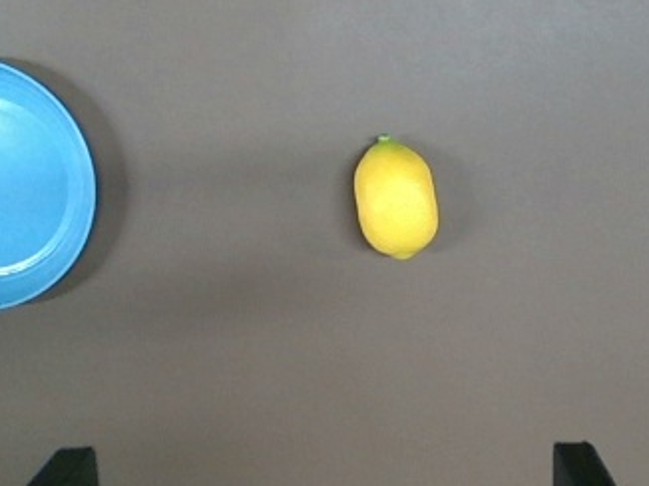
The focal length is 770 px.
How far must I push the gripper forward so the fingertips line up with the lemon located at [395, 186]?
approx. 39.2 centimeters
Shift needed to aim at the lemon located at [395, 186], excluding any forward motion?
2.6 centimeters to the right and 0.6 centimeters up
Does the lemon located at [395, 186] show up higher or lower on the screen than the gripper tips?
higher
